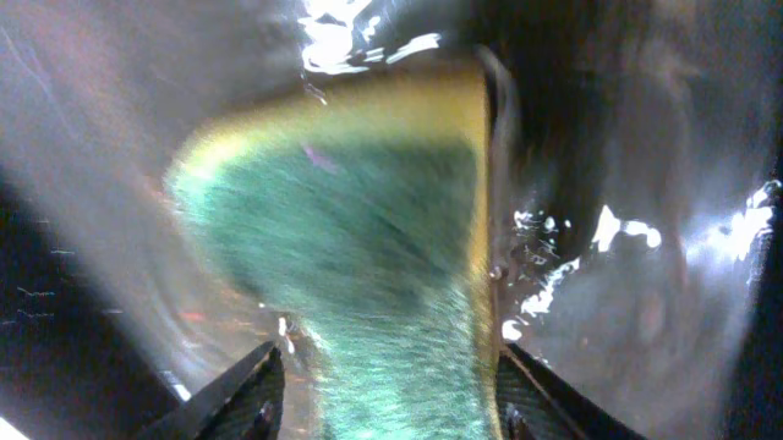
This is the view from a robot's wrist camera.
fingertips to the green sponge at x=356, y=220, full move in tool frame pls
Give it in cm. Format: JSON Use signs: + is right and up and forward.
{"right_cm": -0.6, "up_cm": 4.0, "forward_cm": -0.4}
